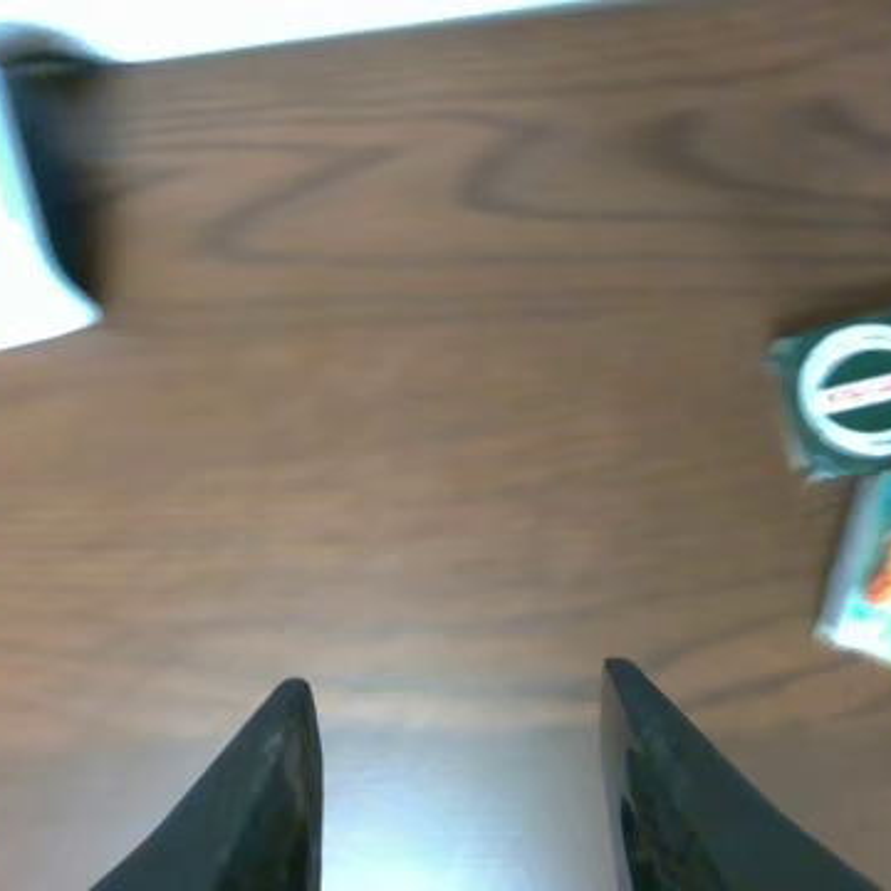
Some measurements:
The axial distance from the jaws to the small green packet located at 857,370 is 0.253 m.
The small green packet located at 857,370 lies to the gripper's right.
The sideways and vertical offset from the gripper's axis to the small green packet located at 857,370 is 0.179 m right and 0.043 m down.
